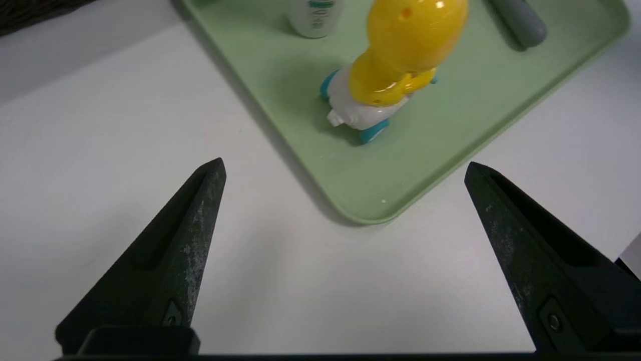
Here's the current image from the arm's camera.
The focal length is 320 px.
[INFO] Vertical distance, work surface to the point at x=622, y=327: 17.4 centimeters
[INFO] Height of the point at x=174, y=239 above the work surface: 14.4 centimeters
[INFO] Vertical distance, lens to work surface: 23.1 centimeters
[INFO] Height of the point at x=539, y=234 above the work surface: 15.5 centimeters
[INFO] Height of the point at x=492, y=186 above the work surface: 13.9 centimeters
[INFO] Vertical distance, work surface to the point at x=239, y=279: 0.0 centimeters
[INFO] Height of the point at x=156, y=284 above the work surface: 15.4 centimeters
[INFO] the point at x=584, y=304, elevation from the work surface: 16.9 centimeters
